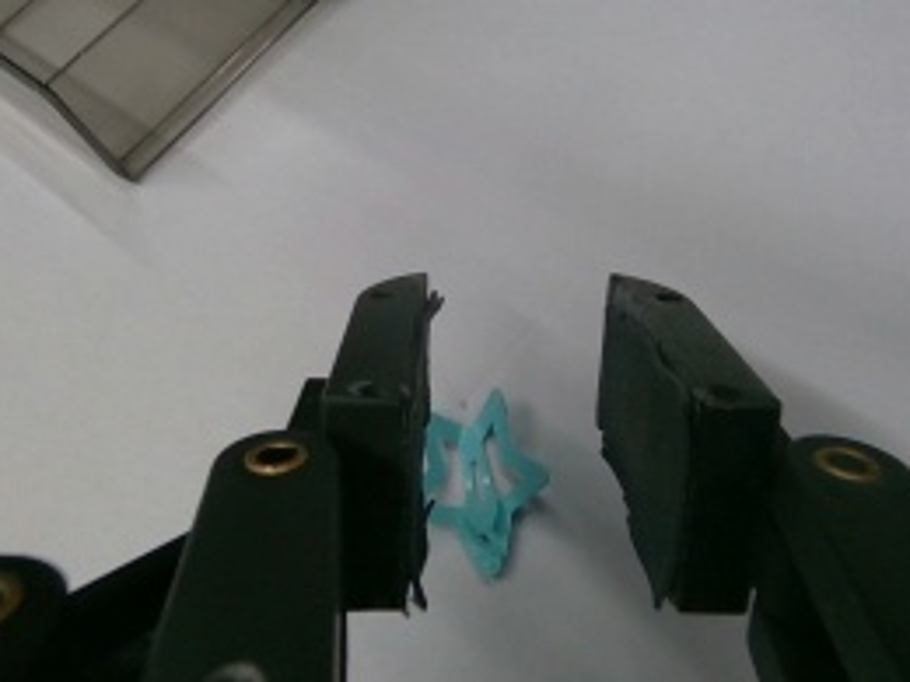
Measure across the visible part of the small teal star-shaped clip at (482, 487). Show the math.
Real size ≈ 2.5 cm
Edges: (442, 412), (512, 541)
Size in the image = √((512 − 442)² + (541 − 412)²) = 147 px
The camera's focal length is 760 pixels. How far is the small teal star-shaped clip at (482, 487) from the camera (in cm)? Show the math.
Depth = focal length × real size / size in the image = 760 × 2.5 / 147 = 12.9 cm
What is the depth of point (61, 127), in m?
0.186
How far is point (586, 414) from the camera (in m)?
0.133
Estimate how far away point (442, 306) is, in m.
0.147
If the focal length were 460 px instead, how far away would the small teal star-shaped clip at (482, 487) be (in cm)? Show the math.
Depth = focal length × real size / size in the image = 460 × 2.5 / 147 = 7.8 cm
